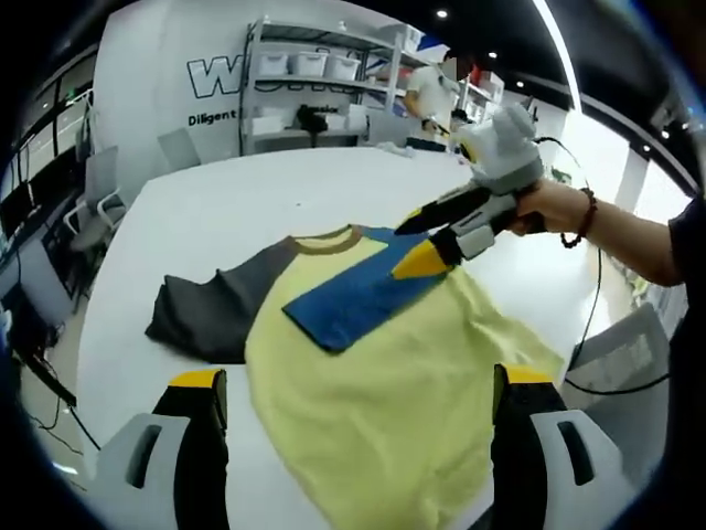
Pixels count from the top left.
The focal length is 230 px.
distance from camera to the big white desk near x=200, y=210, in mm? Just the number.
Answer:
442
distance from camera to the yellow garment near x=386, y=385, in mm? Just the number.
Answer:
206
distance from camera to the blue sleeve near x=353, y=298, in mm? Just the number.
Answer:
291
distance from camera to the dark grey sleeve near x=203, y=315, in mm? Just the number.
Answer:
219
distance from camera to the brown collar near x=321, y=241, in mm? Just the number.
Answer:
384
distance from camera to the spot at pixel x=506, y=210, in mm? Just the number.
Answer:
173
